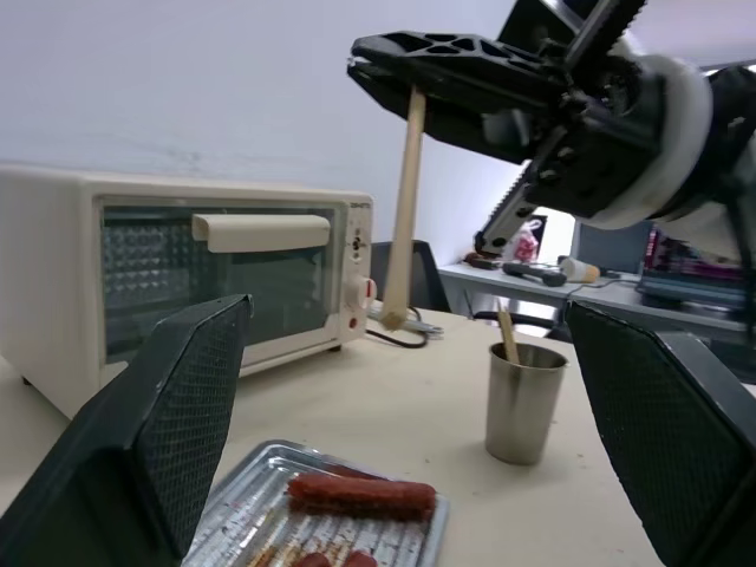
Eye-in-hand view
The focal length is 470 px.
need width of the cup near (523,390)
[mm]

52 millimeters

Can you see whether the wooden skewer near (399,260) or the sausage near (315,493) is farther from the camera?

the sausage

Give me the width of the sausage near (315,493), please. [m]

0.023 meters

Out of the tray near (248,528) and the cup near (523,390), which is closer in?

the tray

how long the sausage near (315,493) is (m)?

0.093 meters

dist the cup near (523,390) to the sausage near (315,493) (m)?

0.178 meters

